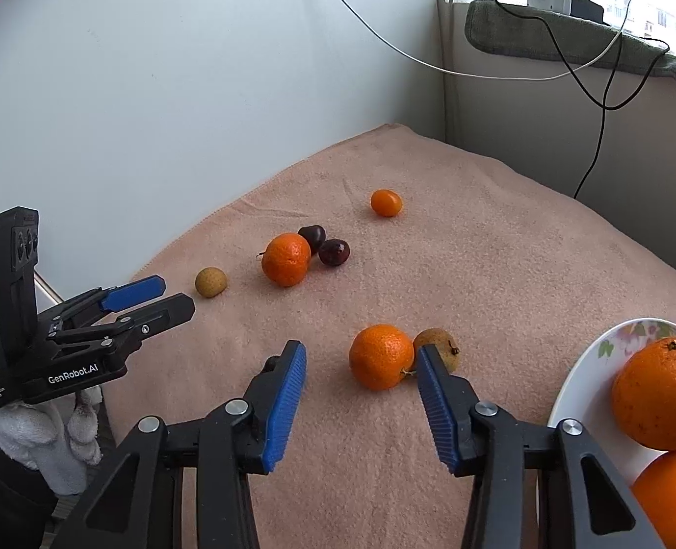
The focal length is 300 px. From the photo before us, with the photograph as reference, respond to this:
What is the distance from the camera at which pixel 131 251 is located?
26.9 cm

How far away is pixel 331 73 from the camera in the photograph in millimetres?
304

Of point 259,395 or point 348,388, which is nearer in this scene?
point 259,395

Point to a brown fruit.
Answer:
(440, 342)

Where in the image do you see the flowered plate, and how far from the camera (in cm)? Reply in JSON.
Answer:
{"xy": [581, 371], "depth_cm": 11.6}

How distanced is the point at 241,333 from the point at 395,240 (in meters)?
0.143

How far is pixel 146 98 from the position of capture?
0.200 meters

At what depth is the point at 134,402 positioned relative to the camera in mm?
190

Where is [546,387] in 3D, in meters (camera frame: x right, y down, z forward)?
(0.126, 0.069, 0.142)

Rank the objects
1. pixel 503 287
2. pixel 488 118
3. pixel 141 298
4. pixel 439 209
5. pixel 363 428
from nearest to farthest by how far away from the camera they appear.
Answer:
pixel 363 428 < pixel 503 287 < pixel 141 298 < pixel 439 209 < pixel 488 118

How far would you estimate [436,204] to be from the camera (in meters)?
0.266

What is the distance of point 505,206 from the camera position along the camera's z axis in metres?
0.246

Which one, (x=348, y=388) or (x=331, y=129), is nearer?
(x=348, y=388)

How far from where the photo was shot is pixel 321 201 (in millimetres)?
304

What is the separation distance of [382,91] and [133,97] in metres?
0.317

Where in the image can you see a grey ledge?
(576, 37)

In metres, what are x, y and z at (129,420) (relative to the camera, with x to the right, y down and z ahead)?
(-0.171, 0.117, 0.179)

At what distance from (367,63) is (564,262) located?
329mm

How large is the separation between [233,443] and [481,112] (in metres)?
0.516

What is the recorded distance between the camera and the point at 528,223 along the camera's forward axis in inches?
8.89
